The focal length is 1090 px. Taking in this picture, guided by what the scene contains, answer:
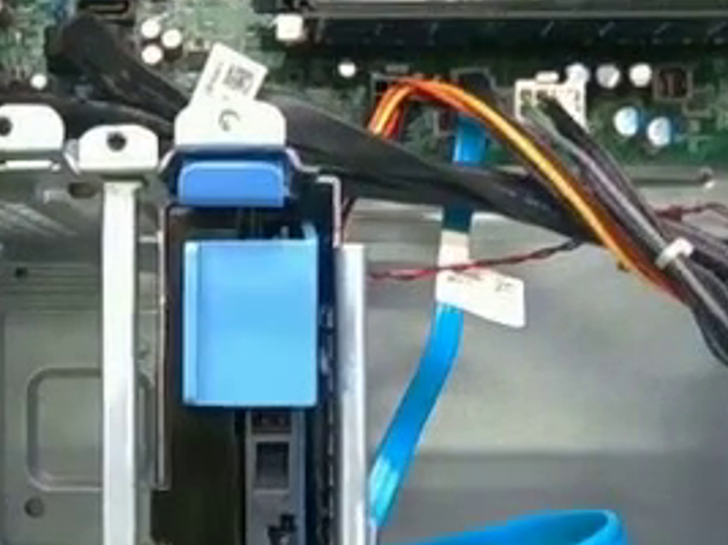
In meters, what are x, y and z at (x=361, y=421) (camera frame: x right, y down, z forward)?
(-0.001, 0.025, 0.183)

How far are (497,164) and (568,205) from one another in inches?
0.94

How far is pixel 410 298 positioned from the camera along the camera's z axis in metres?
0.33

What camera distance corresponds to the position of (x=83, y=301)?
0.32 metres

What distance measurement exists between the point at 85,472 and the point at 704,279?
181 millimetres

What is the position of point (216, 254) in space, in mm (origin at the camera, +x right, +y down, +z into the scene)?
(-23, -3, 170)

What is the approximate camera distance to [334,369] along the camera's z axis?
0.18 meters

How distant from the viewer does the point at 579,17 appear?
0.975 feet

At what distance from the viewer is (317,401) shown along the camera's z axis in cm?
17.8

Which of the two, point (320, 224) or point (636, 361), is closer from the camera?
point (320, 224)

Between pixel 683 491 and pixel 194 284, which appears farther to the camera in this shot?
pixel 683 491

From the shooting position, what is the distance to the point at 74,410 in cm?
31.8

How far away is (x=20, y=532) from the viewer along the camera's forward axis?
312 mm

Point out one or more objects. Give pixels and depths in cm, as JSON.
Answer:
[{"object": "disk", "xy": [252, 437], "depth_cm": 17.4}]

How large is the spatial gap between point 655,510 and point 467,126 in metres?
0.14

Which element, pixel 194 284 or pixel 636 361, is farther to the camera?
pixel 636 361

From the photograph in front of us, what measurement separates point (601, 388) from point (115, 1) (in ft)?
0.61

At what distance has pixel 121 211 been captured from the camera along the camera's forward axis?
172mm
